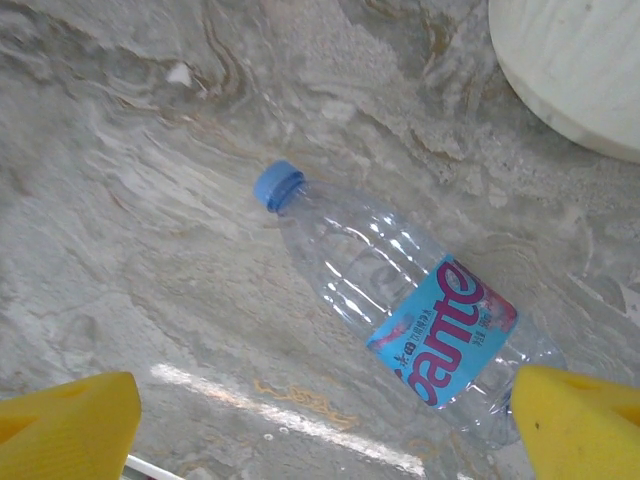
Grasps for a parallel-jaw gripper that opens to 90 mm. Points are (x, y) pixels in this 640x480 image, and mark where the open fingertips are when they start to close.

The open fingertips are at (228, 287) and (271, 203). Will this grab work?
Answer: No

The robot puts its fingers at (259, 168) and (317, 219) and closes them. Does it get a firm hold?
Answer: Yes

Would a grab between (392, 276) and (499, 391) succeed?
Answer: No

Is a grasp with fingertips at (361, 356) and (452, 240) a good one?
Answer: Yes

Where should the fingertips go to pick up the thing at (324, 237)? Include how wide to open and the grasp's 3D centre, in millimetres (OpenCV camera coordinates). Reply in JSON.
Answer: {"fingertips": [[363, 366], [463, 240]], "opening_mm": 90, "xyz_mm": [51, 36, 218]}

